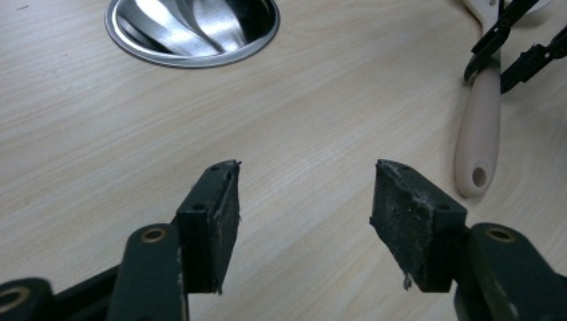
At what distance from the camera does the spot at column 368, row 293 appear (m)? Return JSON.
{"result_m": 0.146}
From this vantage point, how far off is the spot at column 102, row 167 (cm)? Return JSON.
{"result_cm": 16.6}
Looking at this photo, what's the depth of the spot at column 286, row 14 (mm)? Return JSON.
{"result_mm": 286}
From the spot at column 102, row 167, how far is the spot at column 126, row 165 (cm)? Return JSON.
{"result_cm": 1.3}
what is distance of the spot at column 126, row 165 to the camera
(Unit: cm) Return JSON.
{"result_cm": 17.0}
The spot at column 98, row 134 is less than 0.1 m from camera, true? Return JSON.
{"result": false}
